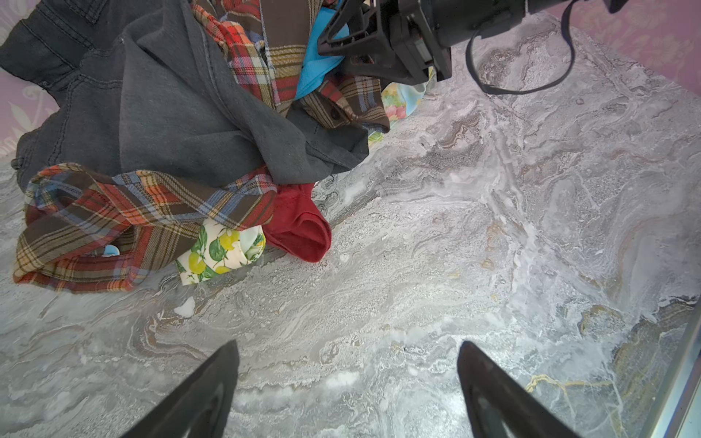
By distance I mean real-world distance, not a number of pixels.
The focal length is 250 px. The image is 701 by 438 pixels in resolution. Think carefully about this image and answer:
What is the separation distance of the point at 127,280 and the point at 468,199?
399mm

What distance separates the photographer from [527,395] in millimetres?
67

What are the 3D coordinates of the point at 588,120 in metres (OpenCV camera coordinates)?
(0.356, -0.131, 0.363)

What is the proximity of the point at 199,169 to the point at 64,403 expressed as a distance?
9.75 inches

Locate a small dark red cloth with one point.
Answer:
(300, 227)

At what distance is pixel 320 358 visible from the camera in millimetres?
250

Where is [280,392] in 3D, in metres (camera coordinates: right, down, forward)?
(-0.066, 0.161, 0.239)

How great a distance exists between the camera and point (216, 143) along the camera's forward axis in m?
0.211

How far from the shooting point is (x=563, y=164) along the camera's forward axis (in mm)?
336

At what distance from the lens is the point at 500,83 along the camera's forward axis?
38.7 centimetres

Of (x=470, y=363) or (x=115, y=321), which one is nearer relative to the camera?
(x=470, y=363)

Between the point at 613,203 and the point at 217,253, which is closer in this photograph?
the point at 217,253

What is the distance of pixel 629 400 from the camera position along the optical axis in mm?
240

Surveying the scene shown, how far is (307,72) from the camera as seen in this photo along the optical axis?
243 mm

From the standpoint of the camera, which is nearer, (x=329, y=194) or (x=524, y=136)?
(x=329, y=194)

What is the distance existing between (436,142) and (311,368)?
11.96 inches

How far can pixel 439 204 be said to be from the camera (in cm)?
31.2

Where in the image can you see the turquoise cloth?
(318, 57)

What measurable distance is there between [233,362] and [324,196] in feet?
0.767
